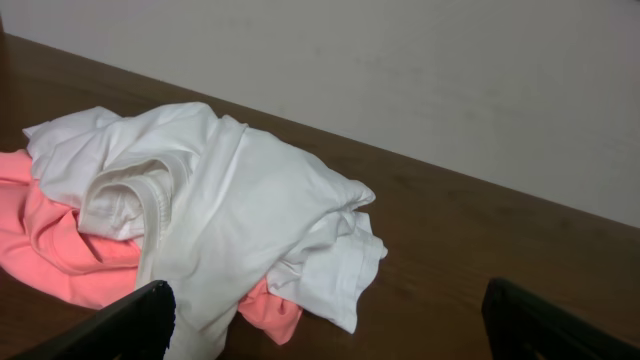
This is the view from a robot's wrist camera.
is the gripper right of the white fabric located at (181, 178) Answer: Yes
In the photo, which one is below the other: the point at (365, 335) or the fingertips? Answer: The point at (365, 335)
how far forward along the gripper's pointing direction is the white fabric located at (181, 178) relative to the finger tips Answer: About 157 mm
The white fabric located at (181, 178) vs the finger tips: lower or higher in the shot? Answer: Higher
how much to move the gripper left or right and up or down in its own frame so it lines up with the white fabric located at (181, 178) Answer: Left by 110 mm; down by 38 mm
